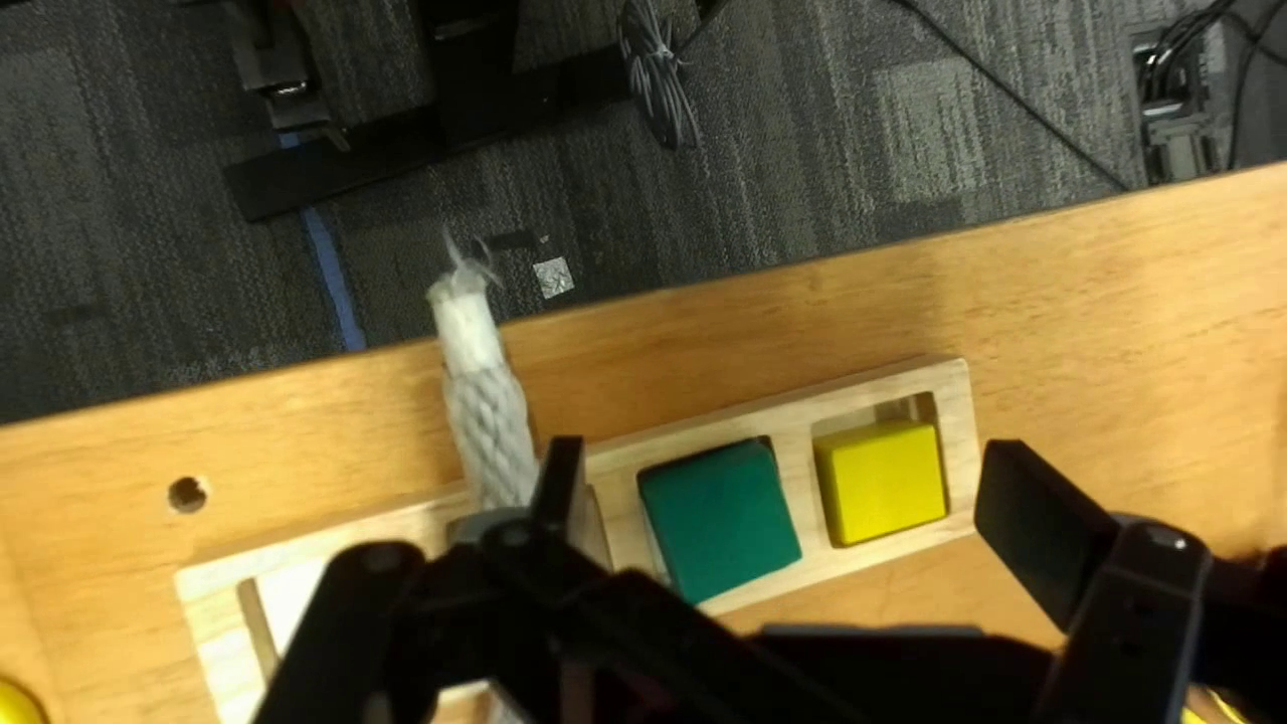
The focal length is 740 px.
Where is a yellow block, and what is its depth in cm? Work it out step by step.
Location: (884, 483)
Endpoints: (820, 495), (943, 465)
Apparent size = sqrt((943 - 820)^2 + (495 - 465)^2) = 127 px
True size: about 3.7 cm
Distance from the camera = focal length * true size / apparent size = 740 * 3.7 / 127 = 21.6 cm
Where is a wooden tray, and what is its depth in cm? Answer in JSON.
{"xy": [955, 443], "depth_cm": 21.4}
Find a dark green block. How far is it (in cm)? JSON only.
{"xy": [720, 517], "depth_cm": 19.4}
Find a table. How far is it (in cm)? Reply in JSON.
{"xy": [1126, 303], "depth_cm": 23.5}
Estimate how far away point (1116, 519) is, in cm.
12.5
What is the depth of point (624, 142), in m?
1.072
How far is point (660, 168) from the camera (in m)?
1.092
